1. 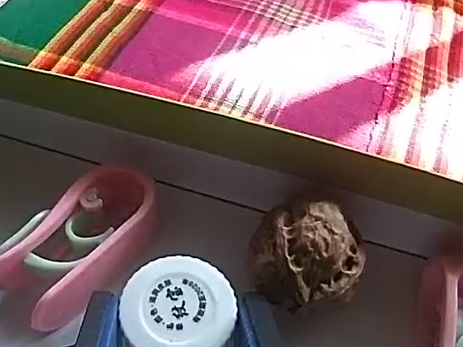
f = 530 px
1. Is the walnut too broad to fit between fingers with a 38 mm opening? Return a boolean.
False
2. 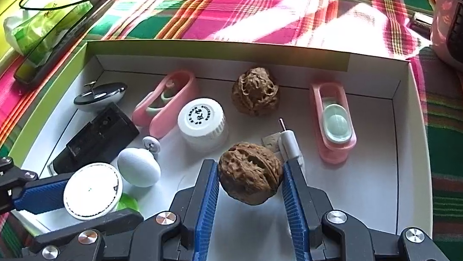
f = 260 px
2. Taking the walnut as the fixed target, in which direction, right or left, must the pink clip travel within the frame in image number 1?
Right.
